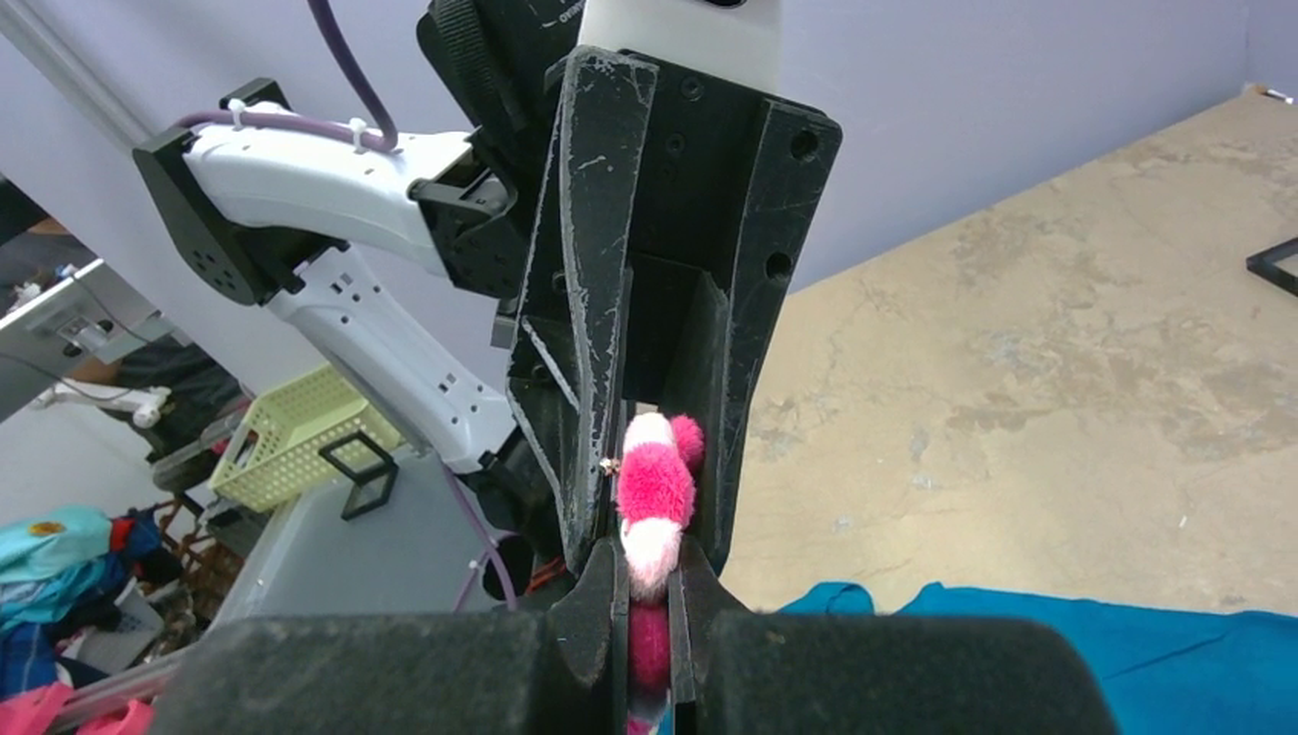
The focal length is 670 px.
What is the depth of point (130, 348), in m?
1.143
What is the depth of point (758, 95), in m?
0.180
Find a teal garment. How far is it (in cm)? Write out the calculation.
Pixel: (51, 542)
Opposite edges: (43, 515), (62, 572)
Span in the image = sqrt((62 - 43)**2 + (572 - 515)**2) = 60 px
True span ~ 9.9 cm
Depth = focal length * true span / span in the image = 670 * 9.9 / 60 = 110.5 cm
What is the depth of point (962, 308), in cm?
63.2
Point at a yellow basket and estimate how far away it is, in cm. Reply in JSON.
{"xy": [313, 409], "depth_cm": 108.1}
